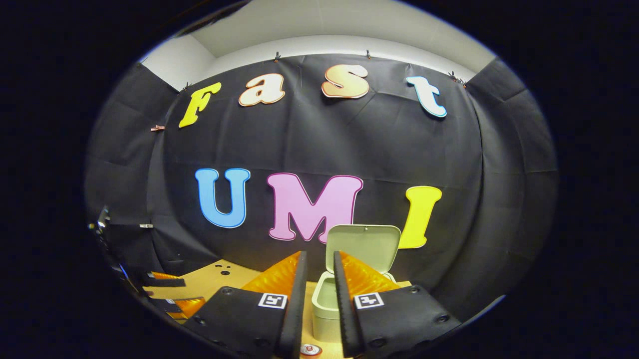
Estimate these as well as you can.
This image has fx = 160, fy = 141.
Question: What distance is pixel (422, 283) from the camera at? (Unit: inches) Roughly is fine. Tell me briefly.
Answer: It's about 22 inches away.

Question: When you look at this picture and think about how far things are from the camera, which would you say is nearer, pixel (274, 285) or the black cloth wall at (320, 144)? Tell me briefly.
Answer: The nearer one is pixel (274, 285).

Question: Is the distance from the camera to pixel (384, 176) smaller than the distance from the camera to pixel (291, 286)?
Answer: nope

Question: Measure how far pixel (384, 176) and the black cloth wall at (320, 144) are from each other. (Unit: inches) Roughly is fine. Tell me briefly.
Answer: It comes to 10 inches.

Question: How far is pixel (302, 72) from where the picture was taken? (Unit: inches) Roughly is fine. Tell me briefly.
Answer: About 21 inches from the camera.

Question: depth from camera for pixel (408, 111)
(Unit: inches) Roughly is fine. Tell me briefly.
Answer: Looks like 19 inches.

